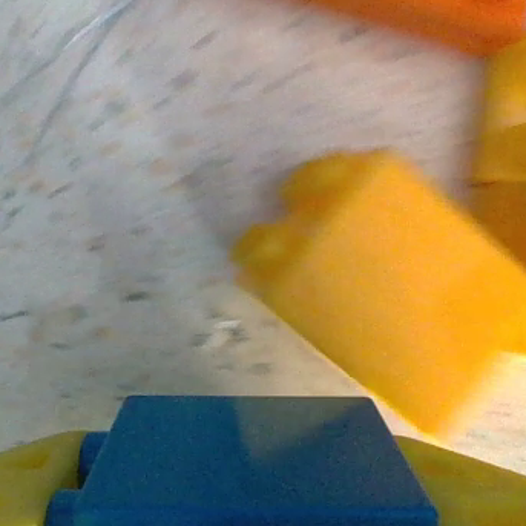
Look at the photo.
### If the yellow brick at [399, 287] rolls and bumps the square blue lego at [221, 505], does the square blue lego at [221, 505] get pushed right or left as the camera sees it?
Left

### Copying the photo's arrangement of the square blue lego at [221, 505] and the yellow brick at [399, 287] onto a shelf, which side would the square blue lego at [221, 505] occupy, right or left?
Left

